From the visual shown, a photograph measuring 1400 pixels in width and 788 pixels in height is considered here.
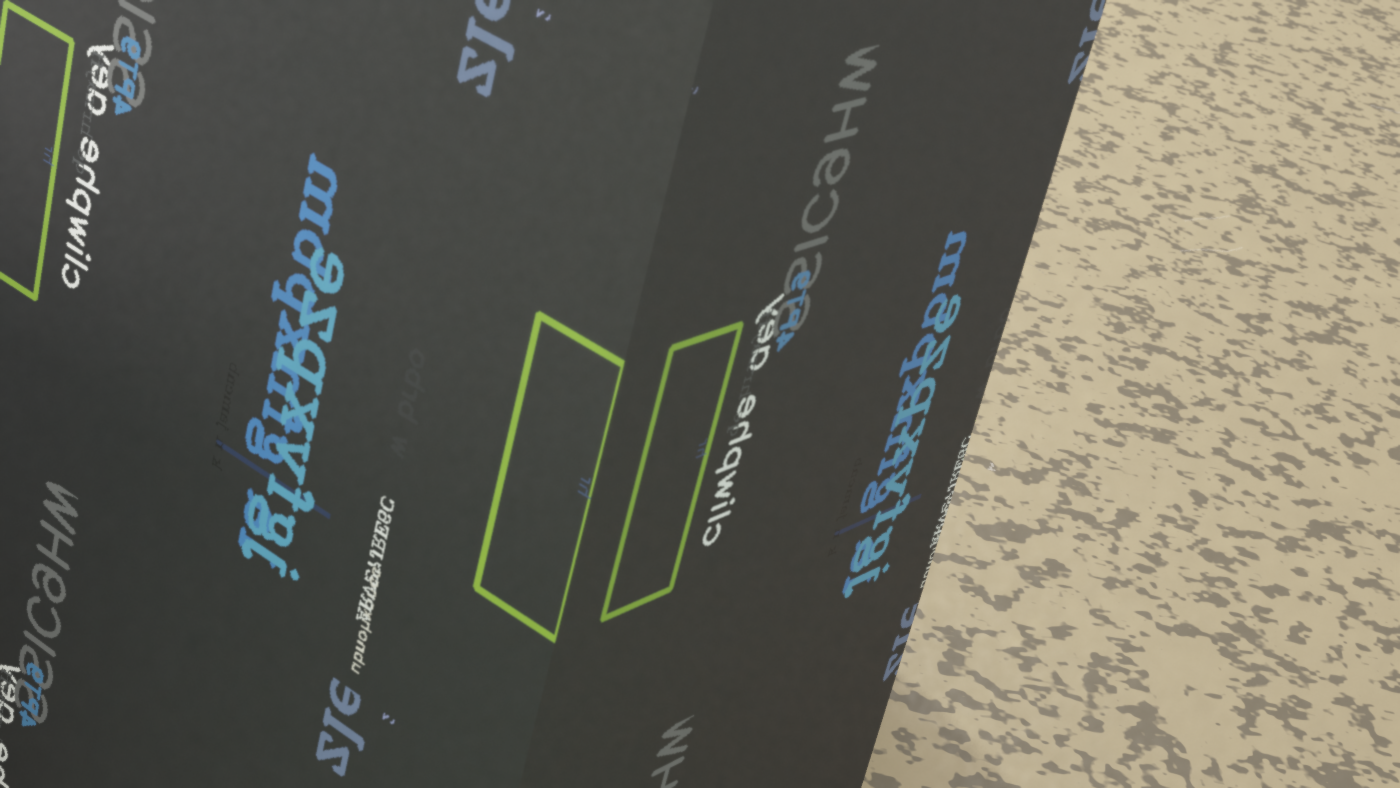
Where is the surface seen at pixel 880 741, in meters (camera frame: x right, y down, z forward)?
(0.027, 0.052, 0.432)

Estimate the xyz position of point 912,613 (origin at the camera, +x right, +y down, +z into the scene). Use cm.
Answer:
(2.1, 2.2, 29.0)

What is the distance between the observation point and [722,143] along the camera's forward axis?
22.1 cm

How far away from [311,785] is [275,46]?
6.7 cm

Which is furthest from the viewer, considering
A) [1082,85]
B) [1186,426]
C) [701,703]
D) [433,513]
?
[1082,85]

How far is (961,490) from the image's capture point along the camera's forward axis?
51.2 centimetres

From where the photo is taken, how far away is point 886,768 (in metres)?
0.426

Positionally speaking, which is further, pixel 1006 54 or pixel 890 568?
pixel 890 568

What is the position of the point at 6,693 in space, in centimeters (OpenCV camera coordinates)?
(-6.8, 2.9, 28.4)

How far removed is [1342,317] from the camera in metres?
0.627

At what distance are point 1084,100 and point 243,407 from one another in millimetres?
488

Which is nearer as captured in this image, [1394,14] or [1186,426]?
[1186,426]

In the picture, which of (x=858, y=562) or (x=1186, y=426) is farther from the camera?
(x=1186, y=426)

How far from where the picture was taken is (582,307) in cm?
22.6

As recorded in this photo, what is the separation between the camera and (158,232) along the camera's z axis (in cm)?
25.5

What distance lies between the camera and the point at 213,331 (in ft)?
0.831

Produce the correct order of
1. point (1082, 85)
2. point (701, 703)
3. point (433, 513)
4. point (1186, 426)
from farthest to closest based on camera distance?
point (1082, 85)
point (1186, 426)
point (701, 703)
point (433, 513)

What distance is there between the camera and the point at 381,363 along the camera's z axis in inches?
9.50

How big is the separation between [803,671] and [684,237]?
0.066 meters

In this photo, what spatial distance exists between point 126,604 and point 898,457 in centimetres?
7.3

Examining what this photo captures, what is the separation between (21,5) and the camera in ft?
0.851

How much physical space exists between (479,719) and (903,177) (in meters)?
0.058

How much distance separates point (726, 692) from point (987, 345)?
42 millimetres
